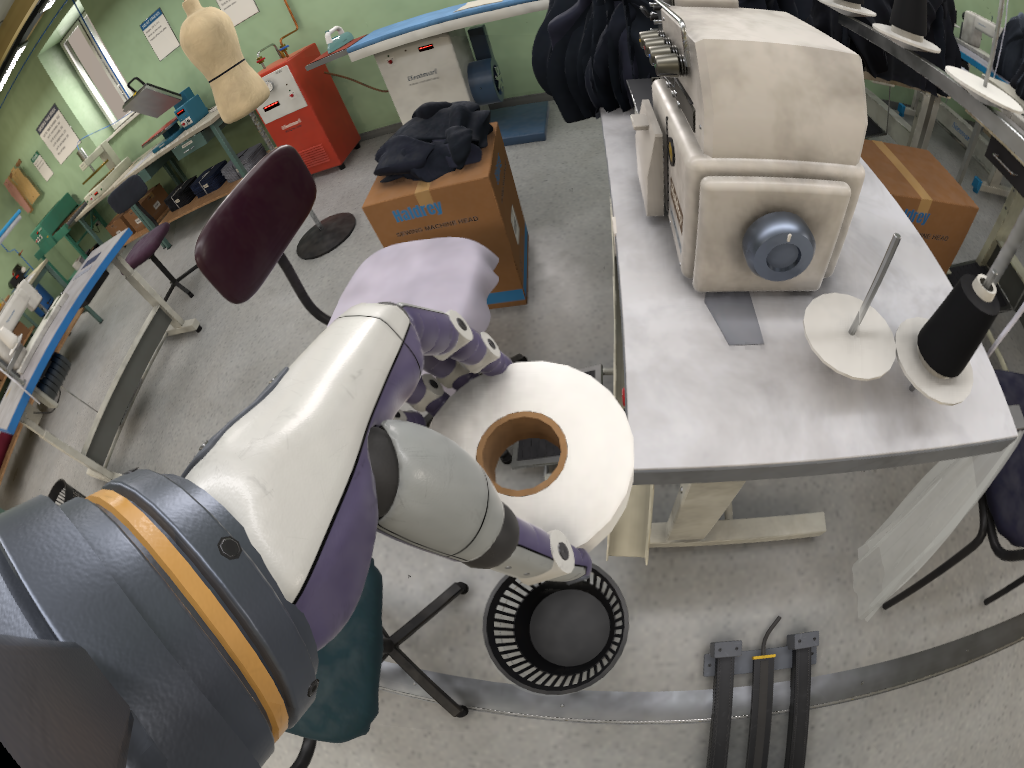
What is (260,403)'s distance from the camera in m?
0.09

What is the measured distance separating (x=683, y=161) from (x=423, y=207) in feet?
3.36

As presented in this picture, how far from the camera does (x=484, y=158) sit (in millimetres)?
1257

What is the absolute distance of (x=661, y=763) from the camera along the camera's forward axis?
75.7cm

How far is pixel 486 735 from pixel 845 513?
1136 mm

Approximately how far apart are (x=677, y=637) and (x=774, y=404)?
0.81 m

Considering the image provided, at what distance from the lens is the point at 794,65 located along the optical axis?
295mm

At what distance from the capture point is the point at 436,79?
6.988 ft

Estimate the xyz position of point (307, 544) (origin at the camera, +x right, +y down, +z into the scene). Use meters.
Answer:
(-0.035, 0.028, 0.068)

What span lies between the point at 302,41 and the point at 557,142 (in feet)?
6.88

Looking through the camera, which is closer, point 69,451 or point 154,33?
point 69,451

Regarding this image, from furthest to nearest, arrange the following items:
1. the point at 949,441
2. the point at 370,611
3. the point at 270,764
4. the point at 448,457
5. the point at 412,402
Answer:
1. the point at 270,764
2. the point at 370,611
3. the point at 949,441
4. the point at 412,402
5. the point at 448,457

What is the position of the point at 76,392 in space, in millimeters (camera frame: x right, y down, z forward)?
(-3582, 70, 2405)

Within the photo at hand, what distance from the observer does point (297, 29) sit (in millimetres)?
2182

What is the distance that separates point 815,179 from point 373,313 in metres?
0.48

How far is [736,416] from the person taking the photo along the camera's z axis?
0.43 meters

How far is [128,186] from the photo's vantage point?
1981 mm

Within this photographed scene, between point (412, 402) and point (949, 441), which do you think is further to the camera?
point (949, 441)

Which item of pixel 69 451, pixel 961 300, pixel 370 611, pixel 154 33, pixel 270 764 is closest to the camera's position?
pixel 961 300

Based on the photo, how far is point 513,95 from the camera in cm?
271.0

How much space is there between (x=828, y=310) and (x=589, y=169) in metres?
1.97

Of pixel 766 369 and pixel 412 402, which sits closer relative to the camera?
pixel 412 402

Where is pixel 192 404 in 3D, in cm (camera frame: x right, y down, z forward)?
(-160.9, 10.3, 183.8)
